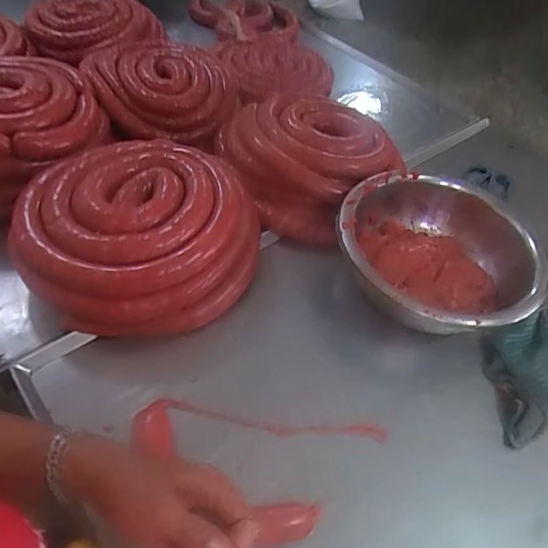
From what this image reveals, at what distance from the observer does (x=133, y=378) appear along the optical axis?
1.856ft

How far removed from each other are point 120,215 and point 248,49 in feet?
2.73

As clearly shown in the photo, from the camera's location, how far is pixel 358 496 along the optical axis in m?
0.50

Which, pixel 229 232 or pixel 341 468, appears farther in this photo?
pixel 229 232

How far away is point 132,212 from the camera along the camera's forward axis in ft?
1.91

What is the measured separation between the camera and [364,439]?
543 millimetres

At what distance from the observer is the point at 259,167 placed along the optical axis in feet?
2.55

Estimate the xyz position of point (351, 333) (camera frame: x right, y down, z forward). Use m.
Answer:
(0.112, 0.086, 0.652)

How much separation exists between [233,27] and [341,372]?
108.7cm

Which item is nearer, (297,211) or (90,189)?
(90,189)

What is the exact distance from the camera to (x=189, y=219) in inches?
23.51

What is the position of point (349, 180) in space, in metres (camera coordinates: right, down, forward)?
(0.125, -0.154, 0.736)

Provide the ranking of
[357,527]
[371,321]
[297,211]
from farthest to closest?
[297,211], [371,321], [357,527]

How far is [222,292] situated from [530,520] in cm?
45.4

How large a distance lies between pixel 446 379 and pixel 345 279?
198mm

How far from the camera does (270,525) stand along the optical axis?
45.1 cm

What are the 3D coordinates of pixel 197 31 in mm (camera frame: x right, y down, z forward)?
(-225, -712, 1315)

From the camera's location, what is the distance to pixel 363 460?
52.4 cm

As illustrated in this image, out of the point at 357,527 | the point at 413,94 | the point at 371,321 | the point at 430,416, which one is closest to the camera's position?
the point at 357,527

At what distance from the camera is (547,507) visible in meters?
0.51

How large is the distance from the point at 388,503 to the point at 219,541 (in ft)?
0.86

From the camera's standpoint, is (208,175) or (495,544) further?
(208,175)

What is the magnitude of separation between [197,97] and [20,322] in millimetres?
492
